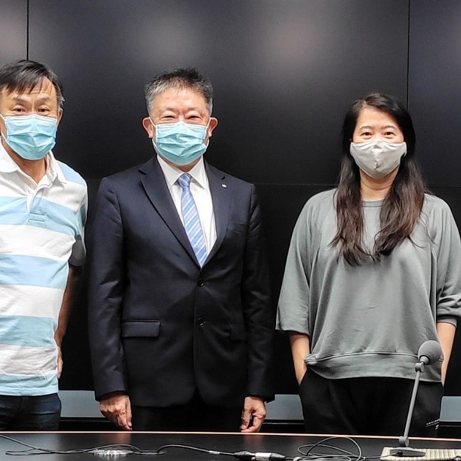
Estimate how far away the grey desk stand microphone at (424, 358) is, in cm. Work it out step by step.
Edges: (437, 342), (406, 456)
Real size across the view ≈ 26.8 cm
Apparent size = √((437 - 406)² + (456 - 342)²) = 118 px
Focal length ≈ 880 px
Distance = focal length · real size / apparent size = 880 · 26.8 / 118 = 199.9 cm
